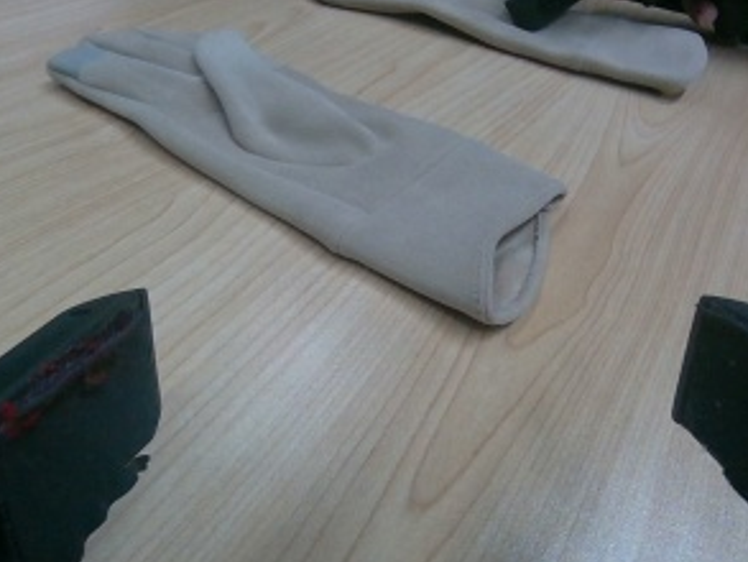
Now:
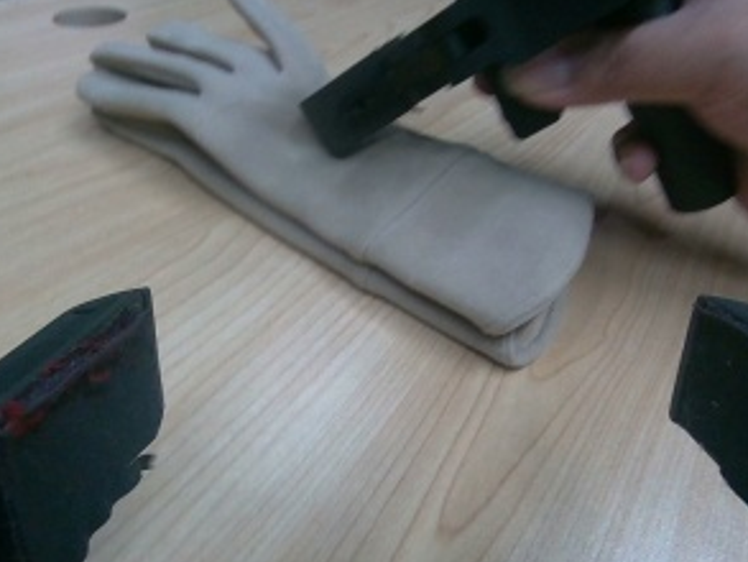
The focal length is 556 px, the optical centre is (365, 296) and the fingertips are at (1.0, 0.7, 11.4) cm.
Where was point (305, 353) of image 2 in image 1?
[273, 323]
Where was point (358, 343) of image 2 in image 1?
[330, 311]
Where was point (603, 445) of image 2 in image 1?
[581, 414]
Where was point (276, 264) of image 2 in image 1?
[246, 230]
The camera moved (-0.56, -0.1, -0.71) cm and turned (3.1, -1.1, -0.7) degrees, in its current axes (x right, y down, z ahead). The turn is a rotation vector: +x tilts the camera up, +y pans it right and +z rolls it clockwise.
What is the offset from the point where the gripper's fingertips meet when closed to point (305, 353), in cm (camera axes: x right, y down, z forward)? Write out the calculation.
Same point in image 1: (273, 323)
Lens distortion: small
Corrected for the turn = (273, 323) rotated by (-3.1, 1.1, 0.7) degrees = (283, 352)
Shift in x = 283 − 305 = -22 px
Pixels from centre = 283 − 365 = -82 px
Depth = (focal length × move right − pixels from centre × move ahead) ÷ shift = (556 × (-0.56) − (-82) × (-0.71)) ÷ (-22) = (-311.36 − 58.22) ÷ (-22) = -369.58 ÷ (-22) = 16.8 cm
Right of the camera = (x − centre x) × depth ÷ focal length = (305 − 365) × 16.8 ÷ 556 = -1.8 cm
Down from the camera = (y − centre y) × depth ÷ focal length = (353 − 296) × 16.8 ÷ 556 = 1.7 cm
Offset = (right, down, depth) − fingertips = (-1.8, 1.7, 16.8) − (1.0, 0.7, 11.4) = (-2.8, 1.0, 5.4) cm
Is that point where the fingertips would close? no
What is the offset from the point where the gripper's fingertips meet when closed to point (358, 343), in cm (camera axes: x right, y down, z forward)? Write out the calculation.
Same point in image 1: (330, 311)
Lens distortion: small
Corrected for the turn = (330, 311) rotated by (-3.1, 1.1, 0.7) degrees = (340, 341)
Shift in x = 340 − 358 = -18 px
Pixels from centre = 340 − 365 = -25 px
Depth = (focal length × move right − pixels from centre × move ahead) ÷ shift = (556 × (-0.56) − (-25) × (-0.71)) ÷ (-18) = (-311.36 − 17.75) ÷ (-18) = -329.11 ÷ (-18) = 18.3 cm
Right of the camera = (x − centre x) × depth ÷ focal length = (358 − 365) × 18.3 ÷ 556 = -0.2 cm
Down from the camera = (y − centre y) × depth ÷ focal length = (343 − 296) × 18.3 ÷ 556 = 1.5 cm
Offset = (right, down, depth) − fingertips = (-0.2, 1.5, 18.3) − (1.0, 0.7, 11.4) = (-1.2, 0.8, 6.9) cm
Is that point where the fingertips would close? no
